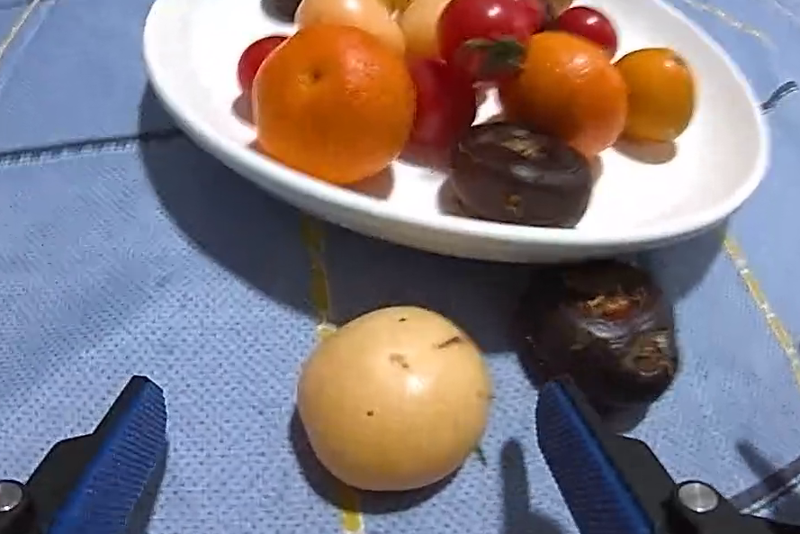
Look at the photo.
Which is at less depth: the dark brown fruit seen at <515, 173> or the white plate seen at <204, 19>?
The dark brown fruit.
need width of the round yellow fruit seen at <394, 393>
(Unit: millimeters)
40 millimeters.
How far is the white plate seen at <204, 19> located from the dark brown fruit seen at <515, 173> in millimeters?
147 millimeters.
